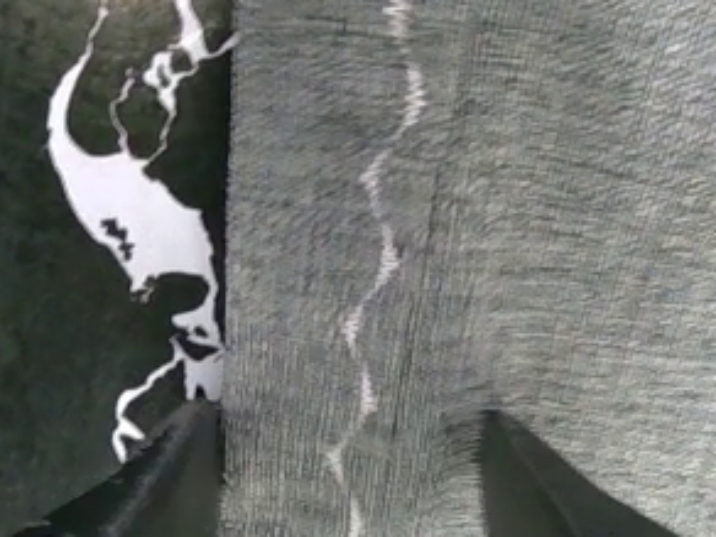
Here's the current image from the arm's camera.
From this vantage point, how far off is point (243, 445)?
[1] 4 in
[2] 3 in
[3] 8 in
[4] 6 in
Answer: [4]
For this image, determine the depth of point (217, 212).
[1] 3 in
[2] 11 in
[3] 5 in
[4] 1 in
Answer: [3]
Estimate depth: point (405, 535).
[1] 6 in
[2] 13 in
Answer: [1]
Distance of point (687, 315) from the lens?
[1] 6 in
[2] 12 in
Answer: [1]
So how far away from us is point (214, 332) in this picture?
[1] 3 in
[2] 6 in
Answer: [2]
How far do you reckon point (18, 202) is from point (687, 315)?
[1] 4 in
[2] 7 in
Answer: [1]
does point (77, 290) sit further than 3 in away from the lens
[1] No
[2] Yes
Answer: [2]
